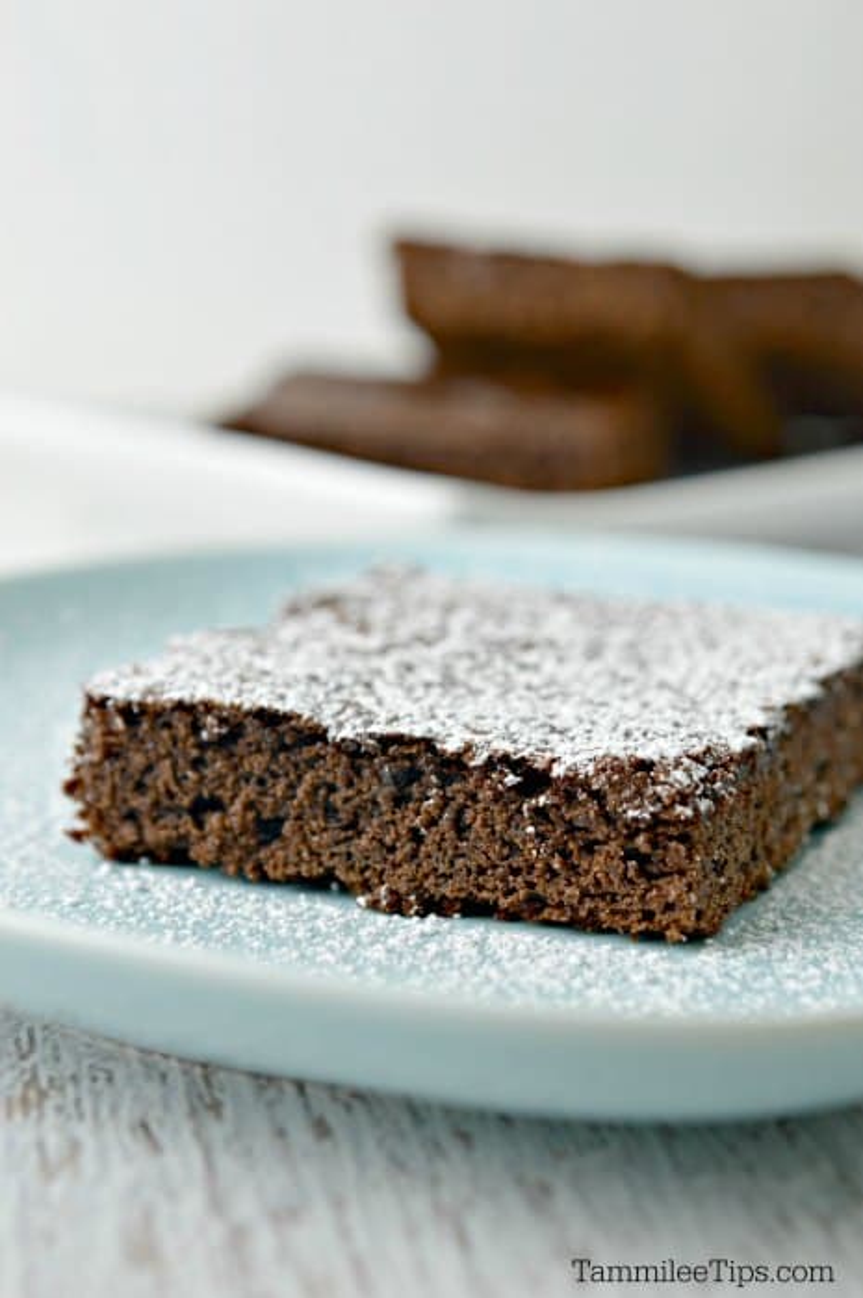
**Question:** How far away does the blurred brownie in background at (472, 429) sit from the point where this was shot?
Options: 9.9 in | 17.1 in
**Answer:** 17.1 in

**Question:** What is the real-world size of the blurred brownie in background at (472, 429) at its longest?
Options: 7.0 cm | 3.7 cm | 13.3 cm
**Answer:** 7.0 cm

